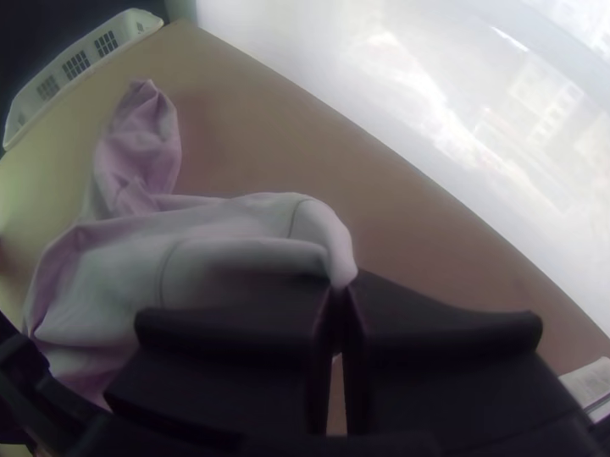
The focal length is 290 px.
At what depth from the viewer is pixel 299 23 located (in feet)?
1.990

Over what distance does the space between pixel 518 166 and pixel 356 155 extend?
0.342 meters

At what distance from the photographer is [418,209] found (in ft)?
1.064

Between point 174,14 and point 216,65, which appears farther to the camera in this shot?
point 174,14

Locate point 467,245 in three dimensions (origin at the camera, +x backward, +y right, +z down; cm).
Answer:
(-30.2, 18.7, 2.5)

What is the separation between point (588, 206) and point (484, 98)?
0.288 metres

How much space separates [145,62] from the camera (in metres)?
0.477

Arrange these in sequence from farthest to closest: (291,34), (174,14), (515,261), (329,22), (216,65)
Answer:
(174,14), (291,34), (329,22), (216,65), (515,261)

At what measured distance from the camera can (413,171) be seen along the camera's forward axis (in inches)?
13.65

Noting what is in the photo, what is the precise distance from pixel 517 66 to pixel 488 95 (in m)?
0.083

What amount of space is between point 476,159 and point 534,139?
0.464 feet

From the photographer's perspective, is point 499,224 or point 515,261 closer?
point 515,261

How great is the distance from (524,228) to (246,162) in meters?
0.568

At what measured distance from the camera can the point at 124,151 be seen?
1.090 ft

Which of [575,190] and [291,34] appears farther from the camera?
[291,34]

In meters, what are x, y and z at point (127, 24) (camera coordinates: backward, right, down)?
(-0.692, -0.664, -0.679)

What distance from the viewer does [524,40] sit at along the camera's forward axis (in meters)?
0.270

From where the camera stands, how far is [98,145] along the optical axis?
1.168 ft

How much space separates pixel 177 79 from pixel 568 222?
79.0cm

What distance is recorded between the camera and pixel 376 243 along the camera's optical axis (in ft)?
1.013

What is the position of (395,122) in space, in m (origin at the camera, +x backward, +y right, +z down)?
(-0.610, 0.204, -0.241)

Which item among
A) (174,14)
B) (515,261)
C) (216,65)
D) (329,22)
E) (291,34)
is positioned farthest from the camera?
(174,14)

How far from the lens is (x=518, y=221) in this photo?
0.501m
